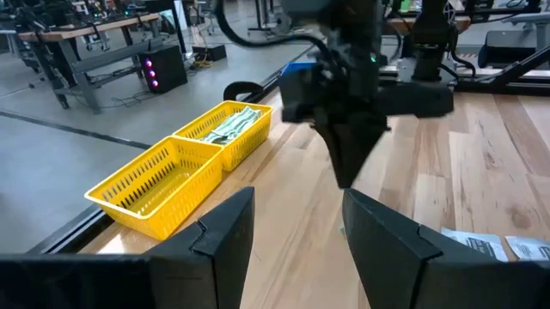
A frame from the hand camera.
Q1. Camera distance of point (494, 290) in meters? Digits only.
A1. 0.043

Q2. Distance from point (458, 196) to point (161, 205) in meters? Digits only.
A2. 0.370

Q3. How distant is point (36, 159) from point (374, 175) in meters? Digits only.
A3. 2.895

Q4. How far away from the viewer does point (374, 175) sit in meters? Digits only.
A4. 0.413

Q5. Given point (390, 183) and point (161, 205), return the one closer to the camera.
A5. point (161, 205)

